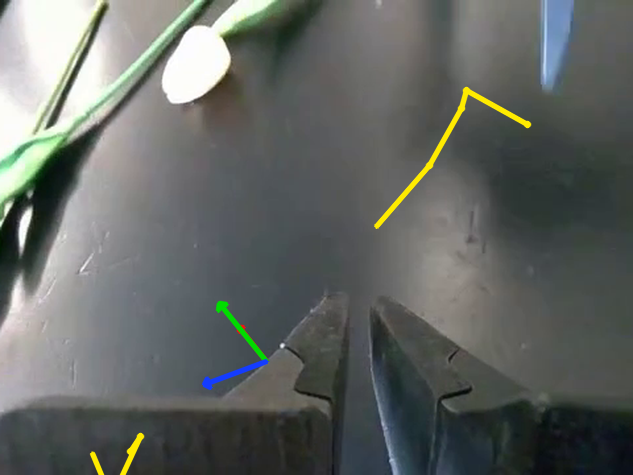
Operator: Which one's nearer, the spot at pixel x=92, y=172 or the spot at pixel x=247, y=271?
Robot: the spot at pixel x=247, y=271
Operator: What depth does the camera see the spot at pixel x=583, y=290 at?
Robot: about 18.3 cm
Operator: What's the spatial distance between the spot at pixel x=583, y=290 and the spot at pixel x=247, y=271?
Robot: about 15.6 cm
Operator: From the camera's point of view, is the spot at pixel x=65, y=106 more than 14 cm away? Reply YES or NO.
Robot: YES
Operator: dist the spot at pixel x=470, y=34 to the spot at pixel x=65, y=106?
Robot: about 27.0 cm
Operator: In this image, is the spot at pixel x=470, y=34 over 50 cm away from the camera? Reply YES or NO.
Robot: NO
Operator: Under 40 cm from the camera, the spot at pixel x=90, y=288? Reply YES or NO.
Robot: YES
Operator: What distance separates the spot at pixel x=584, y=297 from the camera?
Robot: about 18.2 cm
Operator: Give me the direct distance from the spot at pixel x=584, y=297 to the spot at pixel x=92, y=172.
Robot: about 27.7 cm
